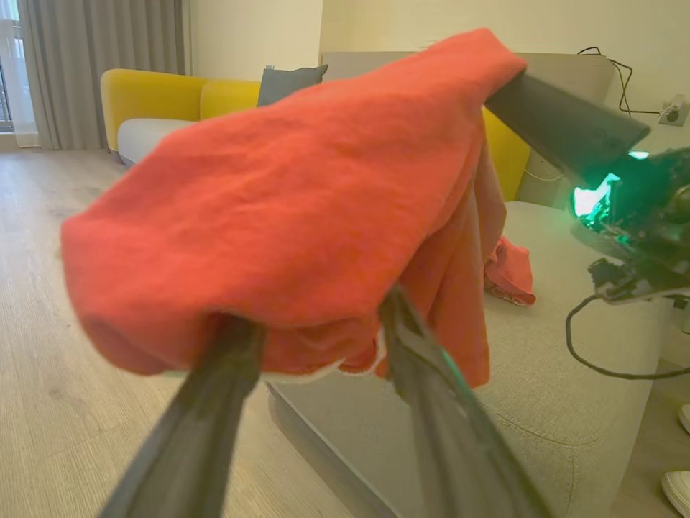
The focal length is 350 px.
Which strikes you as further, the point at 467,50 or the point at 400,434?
the point at 400,434

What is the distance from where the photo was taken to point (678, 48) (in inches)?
48.92

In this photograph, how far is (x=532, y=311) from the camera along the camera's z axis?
505mm

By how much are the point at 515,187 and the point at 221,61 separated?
8.467 feet

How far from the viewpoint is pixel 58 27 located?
8.023ft

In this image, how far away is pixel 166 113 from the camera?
2.48 m

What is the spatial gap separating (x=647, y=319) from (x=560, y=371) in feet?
0.95

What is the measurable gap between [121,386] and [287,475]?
16.29 inches

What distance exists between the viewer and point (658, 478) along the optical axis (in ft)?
2.37

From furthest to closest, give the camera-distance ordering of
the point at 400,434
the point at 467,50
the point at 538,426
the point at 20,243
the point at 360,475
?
1. the point at 20,243
2. the point at 360,475
3. the point at 400,434
4. the point at 538,426
5. the point at 467,50

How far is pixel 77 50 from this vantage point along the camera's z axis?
258.6cm

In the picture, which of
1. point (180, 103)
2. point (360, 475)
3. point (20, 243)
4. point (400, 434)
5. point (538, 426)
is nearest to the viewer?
point (538, 426)

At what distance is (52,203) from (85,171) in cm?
68.4

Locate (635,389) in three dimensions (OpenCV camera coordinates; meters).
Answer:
(0.360, 0.162, 0.441)

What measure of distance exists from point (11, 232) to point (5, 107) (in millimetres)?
2047

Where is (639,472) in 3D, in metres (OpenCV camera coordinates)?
(0.613, 0.445, 0.732)

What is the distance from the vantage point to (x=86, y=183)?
1992mm

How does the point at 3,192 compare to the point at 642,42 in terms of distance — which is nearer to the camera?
the point at 642,42

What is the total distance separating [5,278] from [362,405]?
1.24m

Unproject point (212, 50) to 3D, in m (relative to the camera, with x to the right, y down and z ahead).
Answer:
(-1.119, -1.757, 2.862)

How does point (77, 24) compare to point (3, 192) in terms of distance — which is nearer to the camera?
point (3, 192)

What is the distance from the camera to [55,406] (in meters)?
0.68

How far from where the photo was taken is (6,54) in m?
2.35
